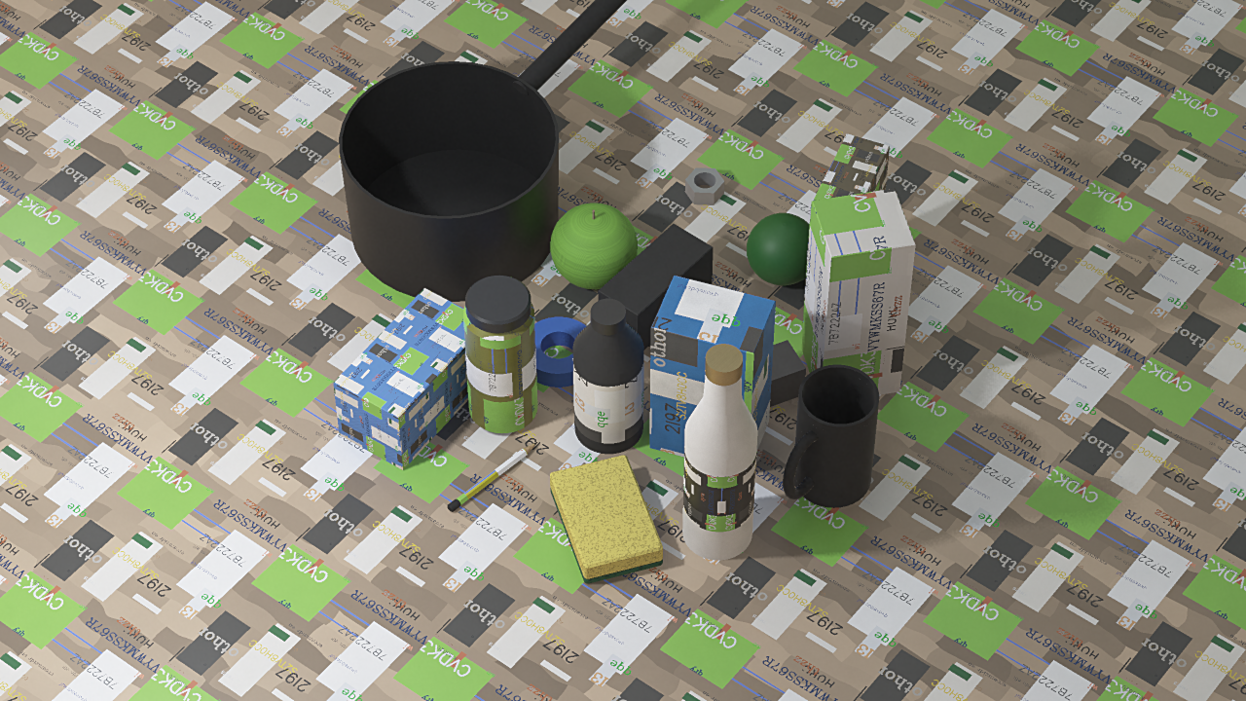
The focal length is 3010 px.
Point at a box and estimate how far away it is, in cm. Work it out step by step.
Pixel: (406, 382)
Opposite edges: (353, 442), (463, 323)
Size in the image = √((463 − 353)² + (442 − 323)²) = 162 px
Physical size ≈ 14.1 cm
Distance from the camera = focal length × physical size ÷ size in the image = 3010 × 14.1 ÷ 162 = 262.0 cm
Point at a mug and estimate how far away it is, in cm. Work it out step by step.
Pixel: (833, 437)
Opposite edges: (822, 505), (847, 366)
Size in the image = √((847 − 822)² + (505 − 366)²) = 141 px
Physical size ≈ 12.5 cm
Distance from the camera = focal length × physical size ÷ size in the image = 3010 × 12.5 ÷ 141 = 266.8 cm
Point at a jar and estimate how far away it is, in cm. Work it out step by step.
Pixel: (500, 354)
Opposite edges: (465, 355), (535, 353)
Size in the image = √((535 − 465)² + (355 − 353)²) = 70 px
Physical size ≈ 6.0 cm
Distance from the camera = focal length × physical size ÷ size in the image = 3010 × 6.0 ÷ 70 = 258.0 cm
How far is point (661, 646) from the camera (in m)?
2.503
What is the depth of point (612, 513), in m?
2.562
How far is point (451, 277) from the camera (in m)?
2.726
